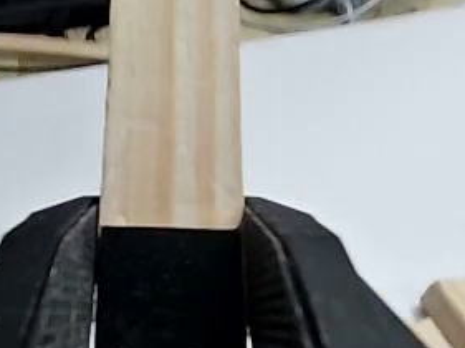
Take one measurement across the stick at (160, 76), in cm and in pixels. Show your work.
True size: about 2.8 cm
Opposite edges: (108, 76), (239, 76)
Size in pixels = 239 - 108 = 131 px
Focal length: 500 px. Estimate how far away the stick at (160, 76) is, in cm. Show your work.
Distance from the camera = focal length * true size / size in pixels = 500 * 2.8 / 131 = 10.7 cm
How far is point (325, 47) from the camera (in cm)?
41.4
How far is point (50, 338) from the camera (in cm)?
6.6
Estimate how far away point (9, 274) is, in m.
0.07
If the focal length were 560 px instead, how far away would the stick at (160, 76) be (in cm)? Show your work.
Distance from the camera = focal length * true size / size in pixels = 560 * 2.8 / 131 = 12.0 cm
